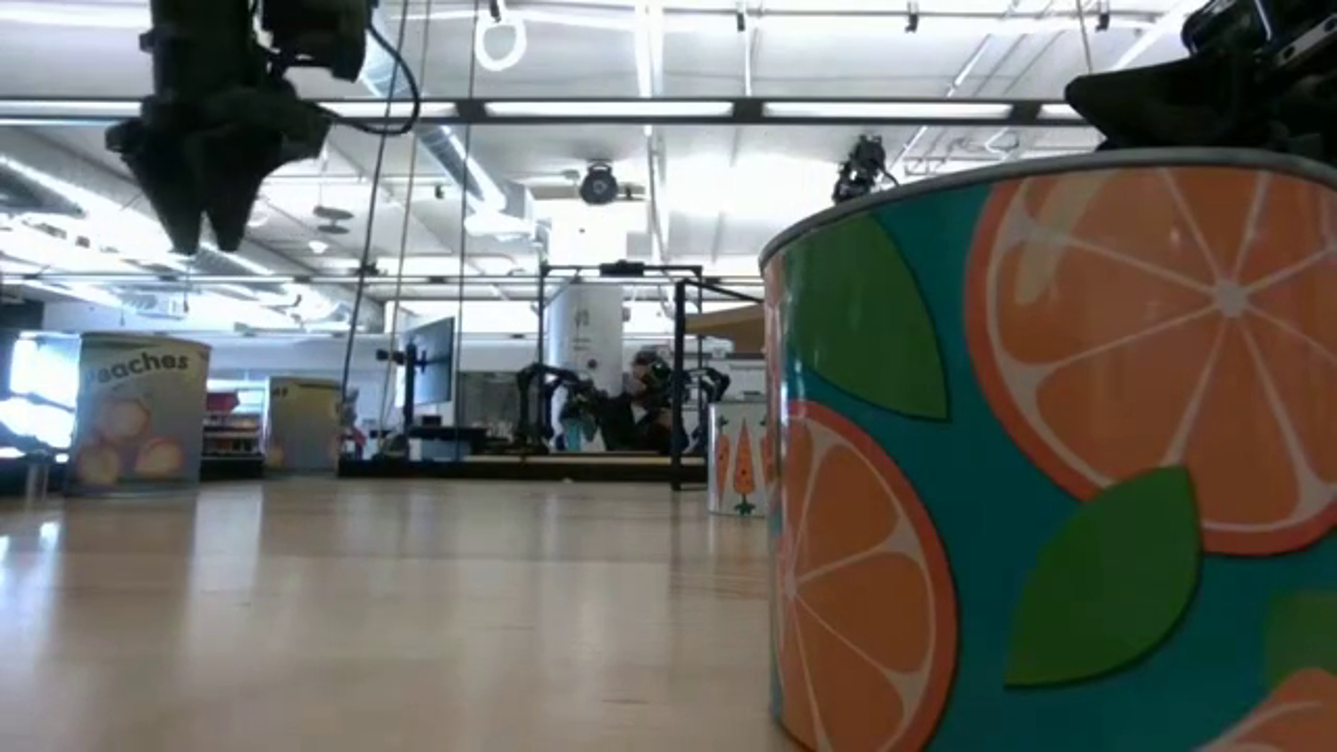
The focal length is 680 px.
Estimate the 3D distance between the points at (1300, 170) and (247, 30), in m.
0.68
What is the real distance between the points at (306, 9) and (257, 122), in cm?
12.5
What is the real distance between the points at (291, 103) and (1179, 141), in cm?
53.4
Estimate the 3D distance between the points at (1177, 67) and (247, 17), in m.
0.59
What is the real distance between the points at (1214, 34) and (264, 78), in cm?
62.4
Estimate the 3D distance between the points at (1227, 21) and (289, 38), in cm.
61.5
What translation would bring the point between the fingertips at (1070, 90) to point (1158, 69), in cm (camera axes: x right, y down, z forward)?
4.0, -0.6, -1.4
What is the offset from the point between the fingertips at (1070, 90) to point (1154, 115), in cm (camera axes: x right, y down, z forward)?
3.4, 2.1, -1.8
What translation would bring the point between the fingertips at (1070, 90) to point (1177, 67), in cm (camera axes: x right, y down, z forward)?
4.8, -0.6, -1.6
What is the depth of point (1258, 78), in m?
0.35
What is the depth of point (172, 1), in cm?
45.5
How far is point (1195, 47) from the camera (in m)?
0.42
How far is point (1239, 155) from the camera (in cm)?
37.7
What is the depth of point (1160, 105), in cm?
36.8
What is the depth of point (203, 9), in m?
0.46
